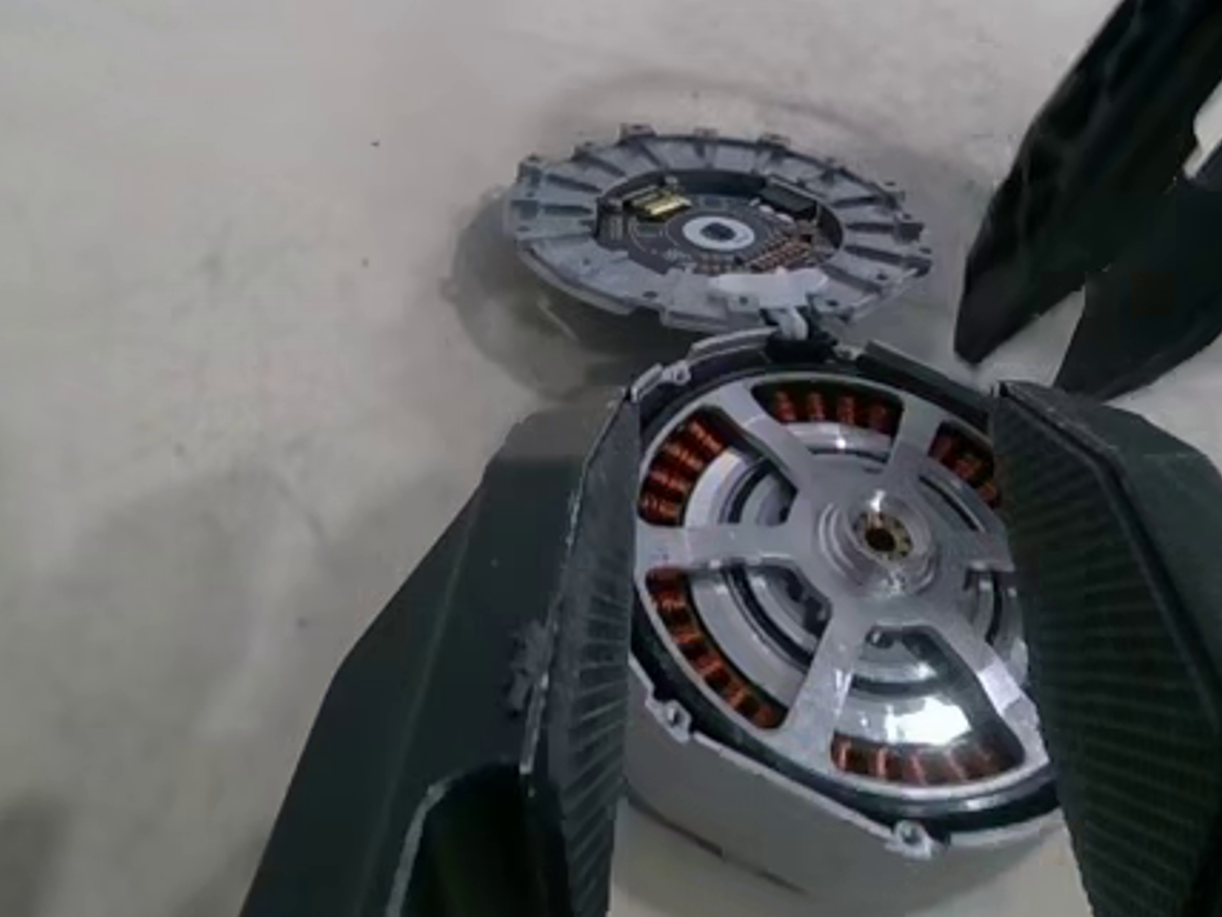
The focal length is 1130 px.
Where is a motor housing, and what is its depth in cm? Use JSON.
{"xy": [840, 621], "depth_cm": 15.9}
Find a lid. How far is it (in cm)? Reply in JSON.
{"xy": [712, 229], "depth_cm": 24.1}
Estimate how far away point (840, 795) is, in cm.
13.8
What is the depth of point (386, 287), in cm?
22.8
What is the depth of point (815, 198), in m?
0.253
